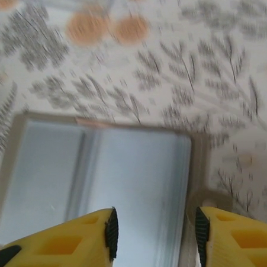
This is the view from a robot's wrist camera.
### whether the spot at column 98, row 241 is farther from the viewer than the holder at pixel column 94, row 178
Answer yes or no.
no

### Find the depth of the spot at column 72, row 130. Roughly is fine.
18 centimeters.

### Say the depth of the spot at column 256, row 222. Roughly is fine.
I'd estimate 7 centimeters.

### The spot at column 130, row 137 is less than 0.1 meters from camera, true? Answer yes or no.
no

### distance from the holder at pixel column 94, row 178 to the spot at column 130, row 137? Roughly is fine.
Around 4 centimeters.

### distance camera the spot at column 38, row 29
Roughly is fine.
Somewhere near 22 centimeters.

